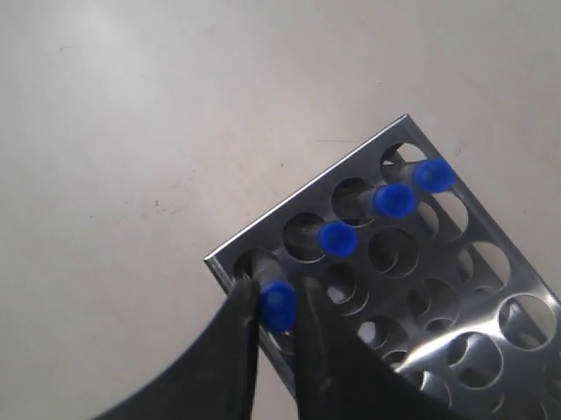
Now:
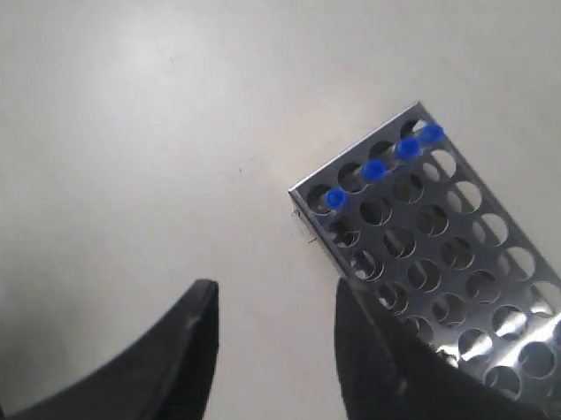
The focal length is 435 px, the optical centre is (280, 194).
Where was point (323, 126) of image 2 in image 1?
[272, 139]
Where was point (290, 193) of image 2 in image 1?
[207, 262]
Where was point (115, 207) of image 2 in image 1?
out of view
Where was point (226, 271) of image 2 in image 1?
[137, 348]
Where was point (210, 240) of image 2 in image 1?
[113, 303]
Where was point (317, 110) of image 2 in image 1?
[264, 118]
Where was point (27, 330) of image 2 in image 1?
out of view
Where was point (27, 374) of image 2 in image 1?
out of view
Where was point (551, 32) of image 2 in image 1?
out of view
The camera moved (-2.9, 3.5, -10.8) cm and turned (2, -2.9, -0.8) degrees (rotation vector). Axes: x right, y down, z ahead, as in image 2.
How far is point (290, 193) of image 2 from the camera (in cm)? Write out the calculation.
Match in image 1: (207, 262)
Lens distortion: small
With the camera's turn undone = (207, 262) rotated by (-2, 2.9, 0.8) degrees = (228, 276)
Disparity in y = 276 - 193 = 83 px
Pixels from centre = 276 - 194 = 82 px
Depth = (focal length * move down - pixels from centre * move ahead) / disparity = (435 * 3.5 - 82 * (-10.8)) / 83 = (1522.5 - (-885.6)) / 83 = 2408.1 / 83 = 29.0 cm
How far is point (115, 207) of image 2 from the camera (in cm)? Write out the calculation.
Match in image 1: out of view, so can't triangulate
Estimated depth ~ 39.4 cm
